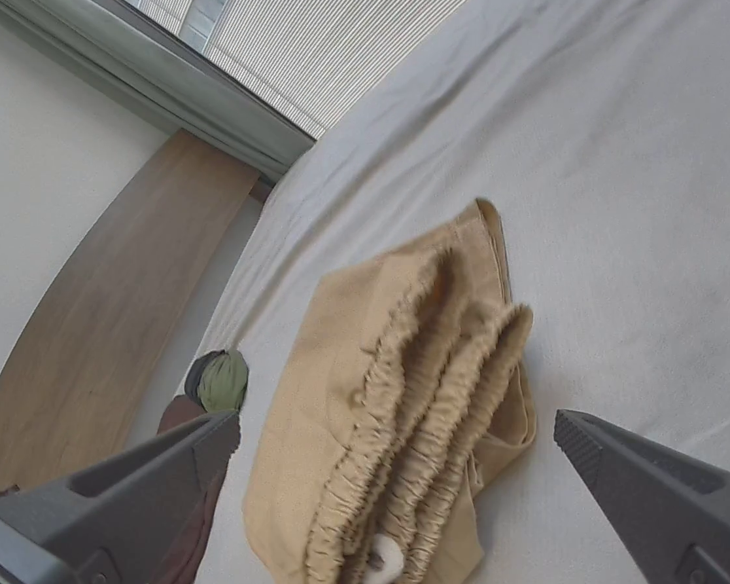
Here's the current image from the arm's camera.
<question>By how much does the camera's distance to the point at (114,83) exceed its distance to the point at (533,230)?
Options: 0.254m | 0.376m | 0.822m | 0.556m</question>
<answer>0.822m</answer>
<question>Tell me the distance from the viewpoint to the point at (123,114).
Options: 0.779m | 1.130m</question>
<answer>1.130m</answer>
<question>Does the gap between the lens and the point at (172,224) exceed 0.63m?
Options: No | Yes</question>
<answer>Yes</answer>
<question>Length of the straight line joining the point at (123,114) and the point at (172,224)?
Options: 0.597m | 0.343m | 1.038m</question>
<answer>0.597m</answer>
